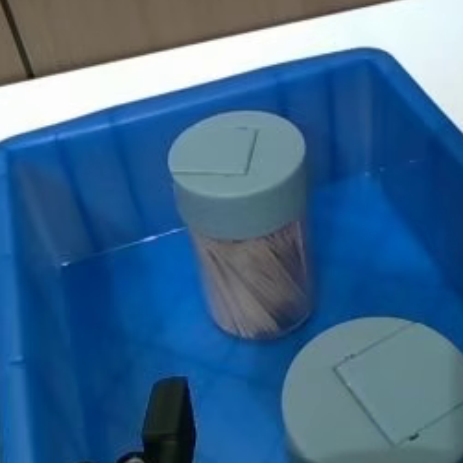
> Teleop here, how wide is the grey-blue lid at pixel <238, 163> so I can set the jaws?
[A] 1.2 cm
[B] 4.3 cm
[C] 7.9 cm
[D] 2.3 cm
B
